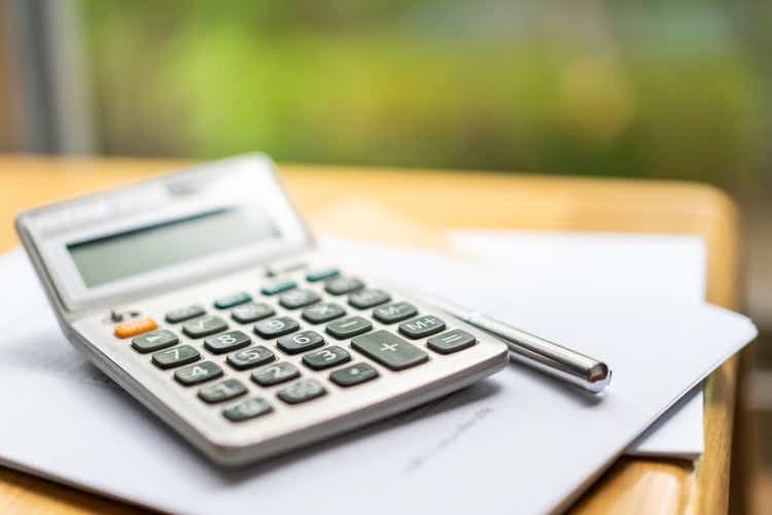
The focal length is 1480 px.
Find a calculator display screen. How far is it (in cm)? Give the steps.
Pixel: (168, 244)
Opposite edges: (75, 265), (271, 221)
Size in the image = sqrt((271 - 75)^2 + (265 - 221)^2) = 201 px
Actual size: about 6.4 cm
Depth = focal length * actual size / size in the image = 1480 * 6.4 / 201 = 47.1 cm
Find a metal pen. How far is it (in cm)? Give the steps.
Pixel: (535, 349)
Opposite edges: (422, 296), (607, 384)
Size in the image = sqrt((607 - 422)^2 + (384 - 296)^2) = 205 px
Actual size: about 5.8 cm
Depth = focal length * actual size / size in the image = 1480 * 5.8 / 205 = 41.9 cm
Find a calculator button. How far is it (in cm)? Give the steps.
Pixel: (389, 350)
Opposite edges: (351, 340), (426, 359)
Size in the image = sqrt((426 - 351)^2 + (359 - 340)^2) = 77 px
Actual size: about 2.1 cm
Depth = focal length * actual size / size in the image = 1480 * 2.1 / 77 = 40.4 cm
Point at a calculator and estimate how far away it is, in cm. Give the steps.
Pixel: (239, 311)
Opposite edges: (16, 229), (465, 385)
Size in the image = sqrt((465 - 16)^2 + (385 - 229)^2) = 475 px
Actual size: about 13.9 cm
Depth = focal length * actual size / size in the image = 1480 * 13.9 / 475 = 43.3 cm
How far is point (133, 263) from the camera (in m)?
0.463
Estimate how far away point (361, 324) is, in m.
0.425
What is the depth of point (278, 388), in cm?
39.1
